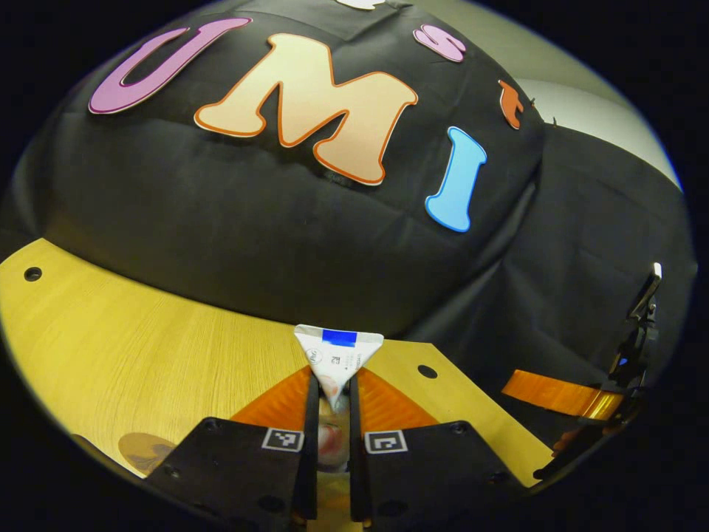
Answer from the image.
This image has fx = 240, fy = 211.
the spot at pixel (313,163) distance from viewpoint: 0.358 metres
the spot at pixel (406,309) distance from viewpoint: 0.578 metres
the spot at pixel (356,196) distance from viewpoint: 0.409 metres
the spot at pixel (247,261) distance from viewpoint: 0.380 metres
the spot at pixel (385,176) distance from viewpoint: 0.415 metres
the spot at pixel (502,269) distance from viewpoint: 0.592 metres
